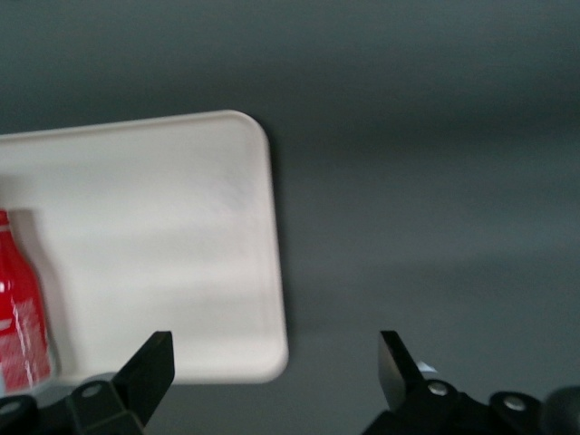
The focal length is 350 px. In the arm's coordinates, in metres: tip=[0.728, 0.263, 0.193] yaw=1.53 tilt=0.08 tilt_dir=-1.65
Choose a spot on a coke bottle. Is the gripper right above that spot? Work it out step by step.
Coke bottle: at (24, 352)
Spot straight below the gripper: (300, 245)
Offset right in the picture ≈ -0.272 m
Offset up in the picture ≈ -0.098 m
Picture right, in the arm's axes = (cos(yaw), sin(yaw)) = (cos(1.53), sin(1.53)) = (0.041, 0.999)
Picture up, in the arm's axes = (-sin(yaw), cos(yaw)) = (-0.999, 0.041)
Move = offset right × picture right + offset up × picture up = -0.272 × (0.041, 0.999) + (-0.098) × (-0.999, 0.041) = (0.087, -0.276) m
New position = tip + move = (0.728, 0.263) + (0.087, -0.276) = (0.815, -0.013) m
Distance to move = √(0.087² + (-0.276)²) = 0.289 m
Lined up (within 0.02 m)? 0.289 ≥ 0.02, so no
